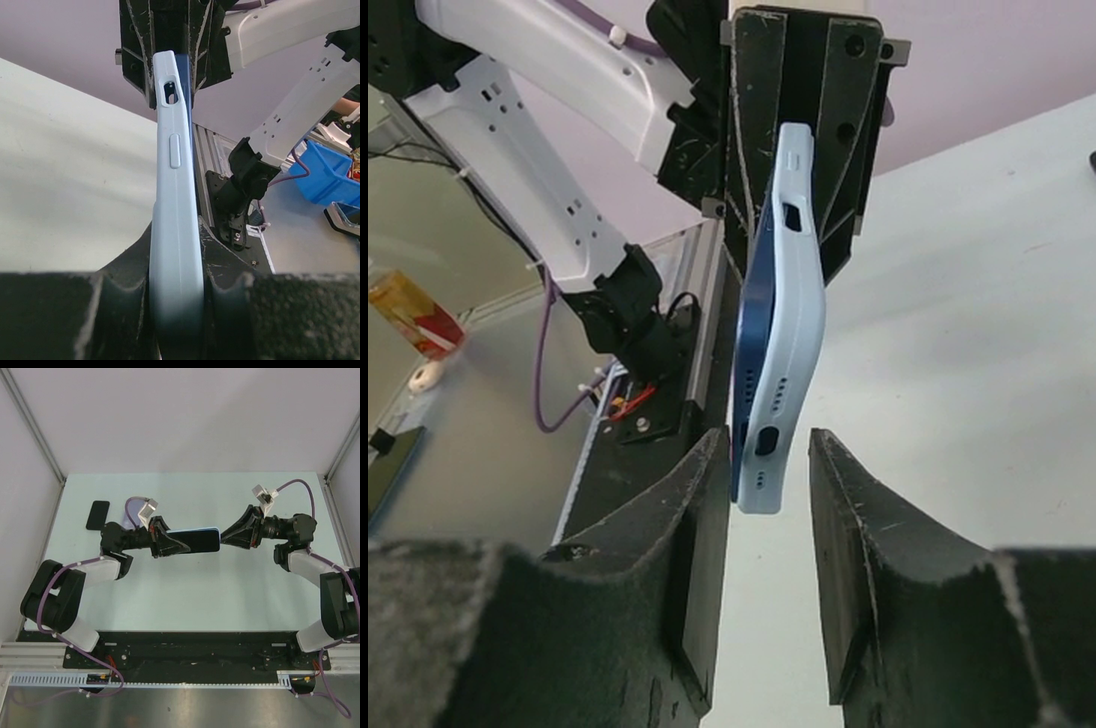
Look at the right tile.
### How far away is the pale blue silicone phone case at column 796, row 306 from the hand's fingertips in cm? Round it. Reply in plain English.
The gap is 4 centimeters.

